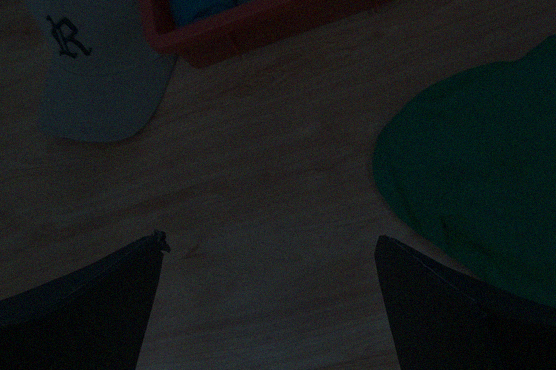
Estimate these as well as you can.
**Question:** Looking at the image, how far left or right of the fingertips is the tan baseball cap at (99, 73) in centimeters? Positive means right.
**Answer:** -18.9

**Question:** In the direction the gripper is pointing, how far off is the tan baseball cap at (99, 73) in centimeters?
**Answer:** 29.4

